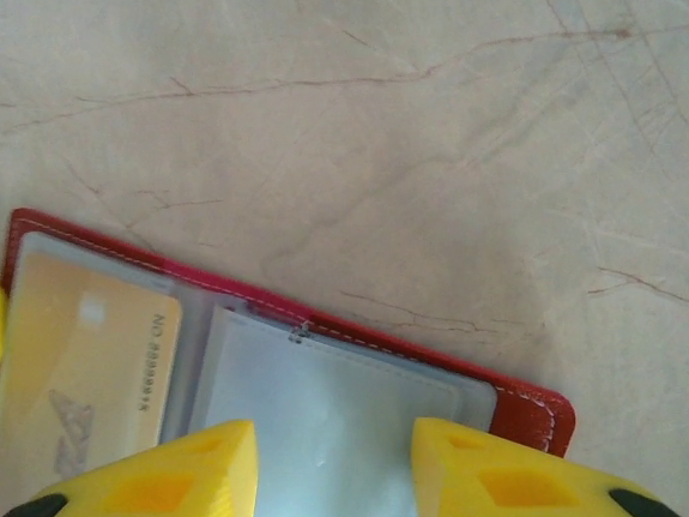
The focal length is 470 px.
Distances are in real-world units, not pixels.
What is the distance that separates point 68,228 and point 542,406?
5.19 inches

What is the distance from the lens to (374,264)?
0.353 ft

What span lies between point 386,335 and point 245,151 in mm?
56

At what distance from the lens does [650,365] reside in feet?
0.303

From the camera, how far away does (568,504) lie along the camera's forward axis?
0.205 ft

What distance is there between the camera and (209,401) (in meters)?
0.112

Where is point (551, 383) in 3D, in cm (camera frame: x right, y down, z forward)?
(4.3, 2.6, 9.8)

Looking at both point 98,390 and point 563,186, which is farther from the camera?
point 98,390

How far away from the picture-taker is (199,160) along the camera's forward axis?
0.393 feet

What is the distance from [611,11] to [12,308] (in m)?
0.163

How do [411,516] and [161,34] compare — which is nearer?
[411,516]

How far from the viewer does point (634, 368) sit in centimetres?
9.3

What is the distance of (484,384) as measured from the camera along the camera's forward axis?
0.099 meters

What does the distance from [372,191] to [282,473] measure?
2.69 inches

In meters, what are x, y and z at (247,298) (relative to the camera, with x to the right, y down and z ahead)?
(-0.024, 0.010, 0.117)

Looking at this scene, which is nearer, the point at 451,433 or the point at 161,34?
the point at 451,433

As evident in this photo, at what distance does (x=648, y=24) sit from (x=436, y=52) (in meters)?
0.039

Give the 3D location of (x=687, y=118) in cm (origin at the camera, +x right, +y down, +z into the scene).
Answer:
(6.3, -2.6, 8.9)

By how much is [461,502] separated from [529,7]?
91 millimetres

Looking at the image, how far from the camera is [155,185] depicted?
124 mm

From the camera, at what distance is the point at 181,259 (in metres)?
0.123
